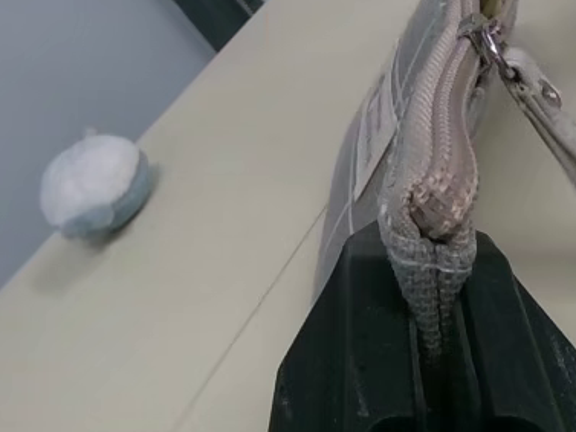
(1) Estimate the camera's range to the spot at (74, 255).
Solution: Close to 47.7 centimetres.
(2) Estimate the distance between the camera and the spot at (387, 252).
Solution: Close to 7.3 centimetres.
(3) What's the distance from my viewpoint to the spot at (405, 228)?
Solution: It's roughly 7.0 centimetres from the lens.
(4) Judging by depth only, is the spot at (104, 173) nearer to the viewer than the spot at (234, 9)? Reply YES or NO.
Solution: YES.
